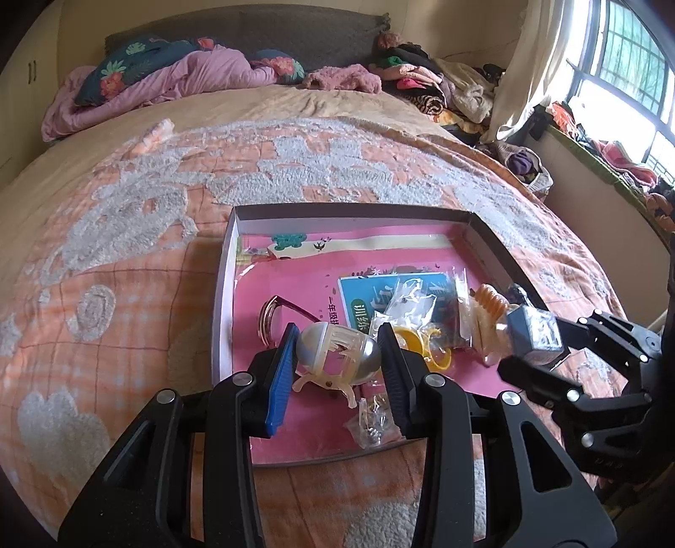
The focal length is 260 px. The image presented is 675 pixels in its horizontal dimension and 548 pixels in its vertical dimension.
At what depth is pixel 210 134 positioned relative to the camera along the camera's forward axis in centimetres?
47.9

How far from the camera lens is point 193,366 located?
0.162m

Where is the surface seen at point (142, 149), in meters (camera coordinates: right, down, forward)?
(-0.416, -0.256, 0.398)

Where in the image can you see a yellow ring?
(430,349)

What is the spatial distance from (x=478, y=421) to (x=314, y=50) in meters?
2.001

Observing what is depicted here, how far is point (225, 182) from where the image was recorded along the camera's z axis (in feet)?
1.097

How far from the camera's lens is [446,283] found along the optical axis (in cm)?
25.8

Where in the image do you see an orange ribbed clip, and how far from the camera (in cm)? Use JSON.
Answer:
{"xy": [488, 301], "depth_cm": 20.0}

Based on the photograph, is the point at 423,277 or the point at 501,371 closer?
the point at 501,371

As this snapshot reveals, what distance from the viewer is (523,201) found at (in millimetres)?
458

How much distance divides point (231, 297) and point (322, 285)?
81mm

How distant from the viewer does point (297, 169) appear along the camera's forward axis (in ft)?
1.268

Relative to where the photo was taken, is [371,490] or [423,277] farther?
[423,277]

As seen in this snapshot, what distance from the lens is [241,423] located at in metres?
0.060

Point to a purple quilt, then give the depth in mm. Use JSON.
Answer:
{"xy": [168, 79], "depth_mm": 787}

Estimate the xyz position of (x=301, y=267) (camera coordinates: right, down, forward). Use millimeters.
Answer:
(-34, -1, 245)

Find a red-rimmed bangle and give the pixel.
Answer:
(269, 314)

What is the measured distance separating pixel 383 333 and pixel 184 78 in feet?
4.585

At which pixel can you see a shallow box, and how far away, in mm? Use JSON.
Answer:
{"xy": [225, 261], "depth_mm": 201}

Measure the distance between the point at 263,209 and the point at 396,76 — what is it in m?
1.535

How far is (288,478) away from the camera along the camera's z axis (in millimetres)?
123

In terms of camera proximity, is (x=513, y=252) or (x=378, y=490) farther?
(x=513, y=252)
